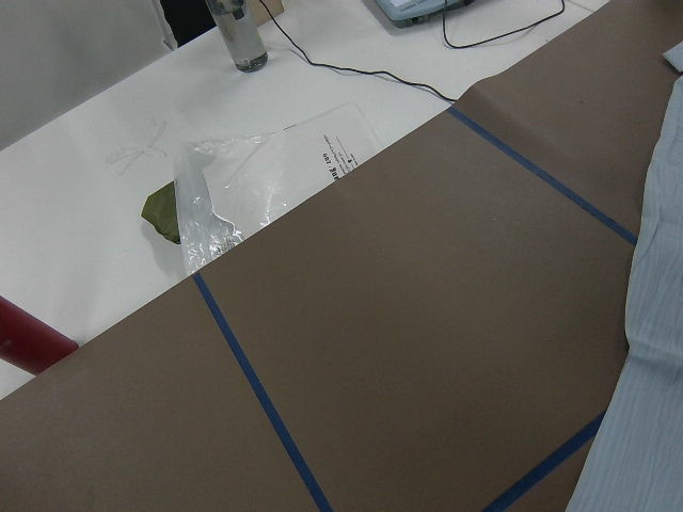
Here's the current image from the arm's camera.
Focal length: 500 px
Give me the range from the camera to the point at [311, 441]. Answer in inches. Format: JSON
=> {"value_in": 19}
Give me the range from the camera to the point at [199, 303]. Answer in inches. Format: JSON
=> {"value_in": 23}
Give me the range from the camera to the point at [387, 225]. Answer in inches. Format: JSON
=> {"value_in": 23}
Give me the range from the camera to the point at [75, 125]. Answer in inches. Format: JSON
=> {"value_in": 41}
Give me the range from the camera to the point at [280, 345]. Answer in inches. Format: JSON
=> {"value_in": 21}
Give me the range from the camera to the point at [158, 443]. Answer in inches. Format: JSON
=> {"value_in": 20}
